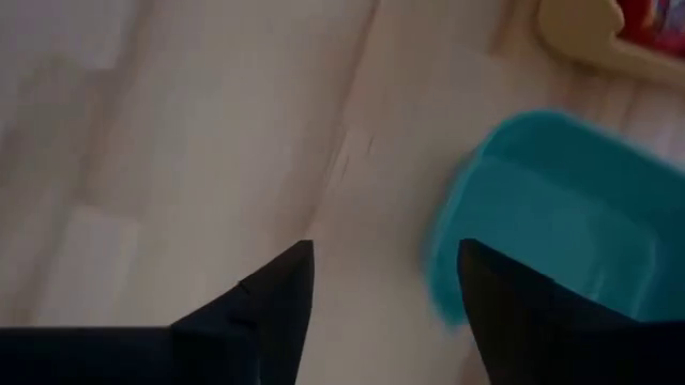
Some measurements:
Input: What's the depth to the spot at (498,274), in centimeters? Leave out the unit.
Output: 7.9
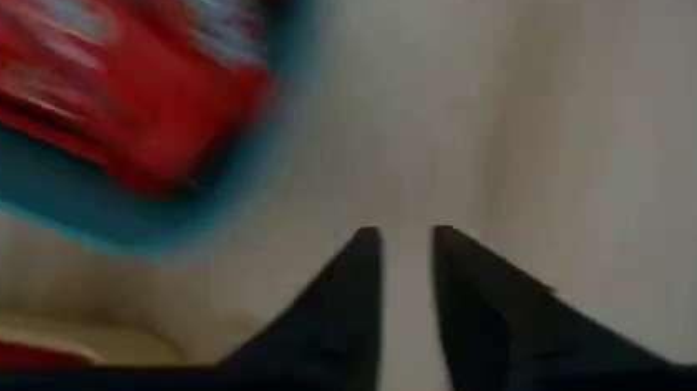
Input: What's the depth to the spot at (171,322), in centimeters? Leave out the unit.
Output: 20.3
